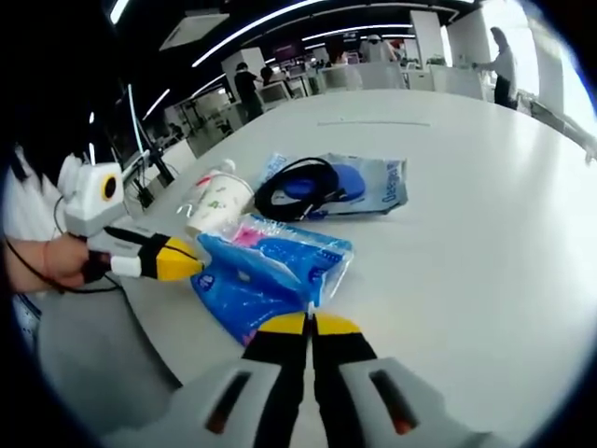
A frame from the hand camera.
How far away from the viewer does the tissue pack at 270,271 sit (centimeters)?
13.4 centimeters or so.
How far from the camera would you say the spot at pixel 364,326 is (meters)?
0.130 meters from the camera.
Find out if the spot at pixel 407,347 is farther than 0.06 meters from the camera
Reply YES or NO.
YES
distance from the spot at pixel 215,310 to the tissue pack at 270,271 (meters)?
0.064 meters or so.
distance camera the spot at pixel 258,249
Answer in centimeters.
I'd estimate 15.6 centimeters.
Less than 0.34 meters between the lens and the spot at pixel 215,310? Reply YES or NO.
YES
